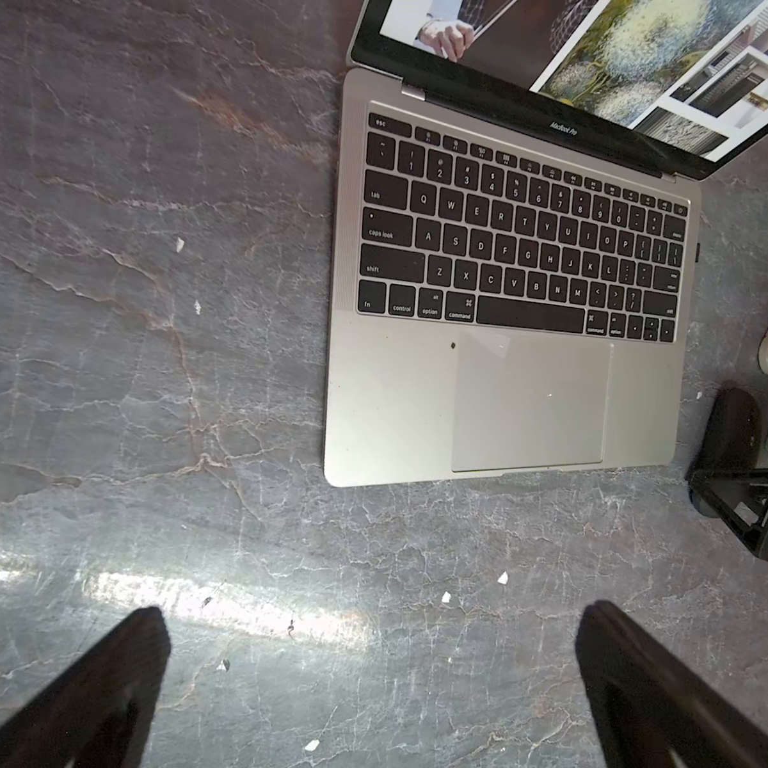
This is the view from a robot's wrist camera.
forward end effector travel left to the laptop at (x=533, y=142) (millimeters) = 252
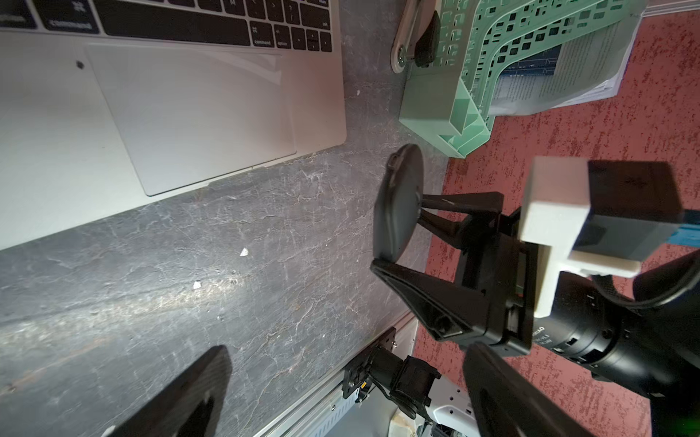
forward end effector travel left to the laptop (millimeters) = 119
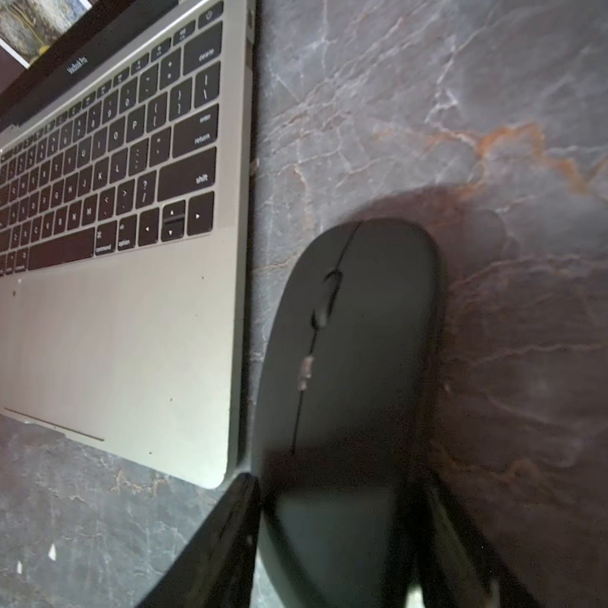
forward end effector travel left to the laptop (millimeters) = 169
